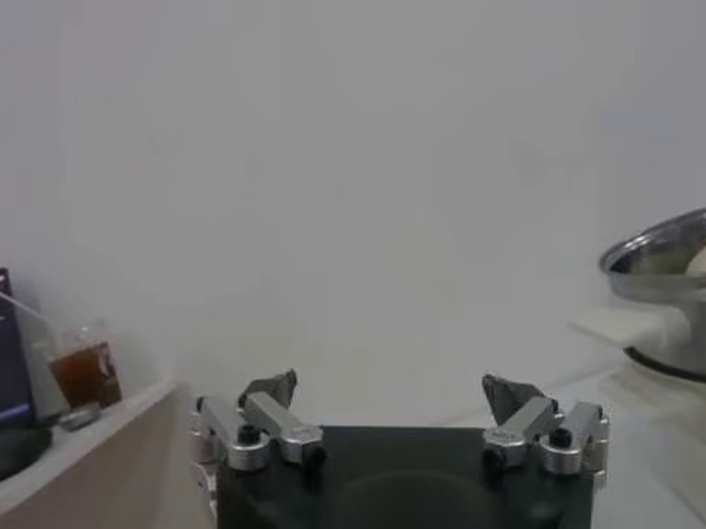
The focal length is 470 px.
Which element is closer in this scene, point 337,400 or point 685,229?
point 685,229

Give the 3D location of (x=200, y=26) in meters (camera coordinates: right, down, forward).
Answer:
(-0.220, -0.344, 0.690)

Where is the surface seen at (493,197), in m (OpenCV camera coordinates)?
(0.204, -0.096, 0.673)

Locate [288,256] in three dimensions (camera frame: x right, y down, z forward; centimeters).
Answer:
(-9.6, -1.2, 71.5)

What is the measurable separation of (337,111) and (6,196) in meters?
0.529

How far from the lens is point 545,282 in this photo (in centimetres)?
68.0

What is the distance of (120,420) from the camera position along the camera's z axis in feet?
2.032

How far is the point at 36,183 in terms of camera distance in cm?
74.0

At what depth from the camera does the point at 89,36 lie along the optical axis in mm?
708

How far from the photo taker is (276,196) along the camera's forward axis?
706 mm

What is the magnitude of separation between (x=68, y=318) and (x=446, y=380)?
0.598 m

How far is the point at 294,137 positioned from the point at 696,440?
0.586 metres

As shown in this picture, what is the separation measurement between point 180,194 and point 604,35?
646 millimetres

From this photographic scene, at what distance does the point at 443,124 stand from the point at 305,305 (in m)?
0.333

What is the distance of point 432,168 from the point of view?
67.8 cm

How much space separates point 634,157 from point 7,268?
957mm

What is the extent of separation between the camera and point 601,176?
652 millimetres

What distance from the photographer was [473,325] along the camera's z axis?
2.294ft

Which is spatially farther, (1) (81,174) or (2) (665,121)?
(1) (81,174)

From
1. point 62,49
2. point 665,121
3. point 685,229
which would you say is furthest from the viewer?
point 62,49

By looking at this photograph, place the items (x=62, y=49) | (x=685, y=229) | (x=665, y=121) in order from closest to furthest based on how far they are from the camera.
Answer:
1. (x=685, y=229)
2. (x=665, y=121)
3. (x=62, y=49)

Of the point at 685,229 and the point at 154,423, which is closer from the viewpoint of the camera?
the point at 685,229

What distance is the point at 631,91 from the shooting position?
63.4 cm
